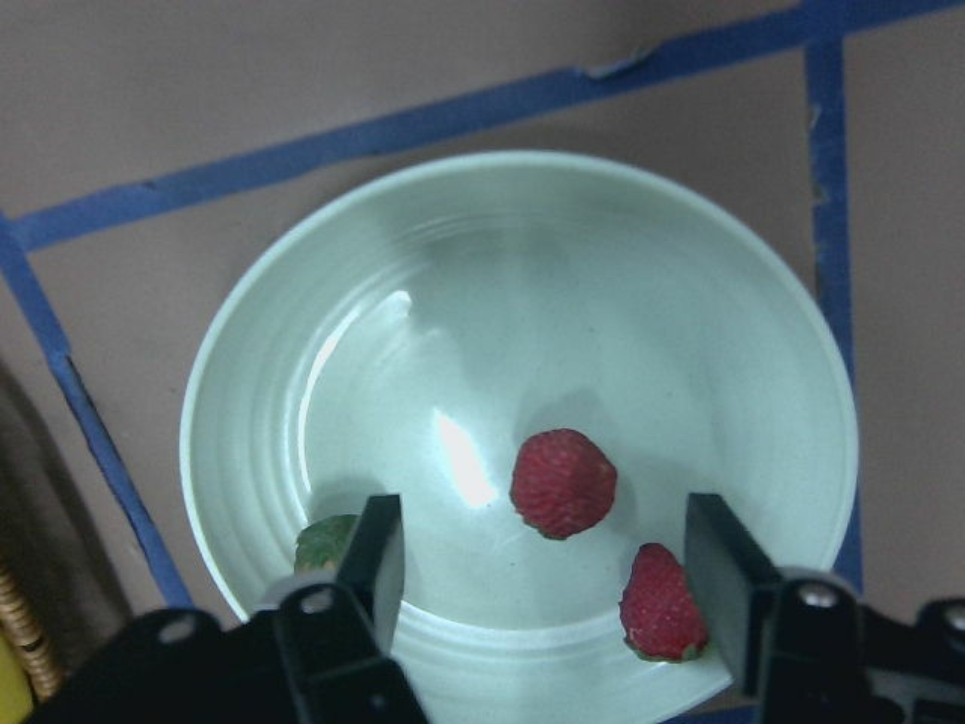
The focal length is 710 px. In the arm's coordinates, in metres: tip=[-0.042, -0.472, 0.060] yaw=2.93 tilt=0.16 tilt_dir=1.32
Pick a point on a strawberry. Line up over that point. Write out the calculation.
Strawberry: pixel (564, 481)
Spot straight below the gripper: (536, 410)
Offset right in the picture ≈ 0.008 m
Offset up in the picture ≈ -0.019 m
Picture right, in the arm's axes = (cos(yaw), sin(yaw)) = (cos(2.93), sin(2.93)) = (-0.978, 0.210)
Picture up, in the arm's axes = (-sin(yaw), cos(yaw)) = (-0.210, -0.978)
Move = offset right · picture right + offset up · picture up = 0.008 · (-0.978, 0.210) + (-0.019) · (-0.210, -0.978) = (-0.004, 0.020) m
New position = tip + move = (-0.042, -0.472) + (-0.004, 0.020) = (-0.046, -0.452) m
Length of the move = √((-0.004)² + 0.020²) = 0.02040 m
Lined up before moving (within 0.02 m)? 0.02040 ≥ 0.02, so no
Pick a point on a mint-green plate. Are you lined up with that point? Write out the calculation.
Mint-green plate: pixel (477, 302)
Spot straight below the gripper: (536, 410)
Offset right in the picture ≈ -0.017 m
Offset up in the picture ≈ 0.035 m
Picture right, in the arm's axes = (cos(yaw), sin(yaw)) = (cos(2.93), sin(2.93)) = (-0.978, 0.210)
Picture up, in the arm's axes = (-sin(yaw), cos(yaw)) = (-0.210, -0.978)
Move = offset right · picture right + offset up · picture up = -0.017 · (-0.978, 0.210) + 0.035 · (-0.210, -0.978) = (0.009, -0.038) m
New position = tip + move = (-0.042, -0.472) + (0.009, -0.038) = (-0.033, -0.510) m
Length of the move = √(0.009² + (-0.038)²) = 0.039 m
Lined up (within 0.02 m)? 0.039 ≥ 0.02, so no
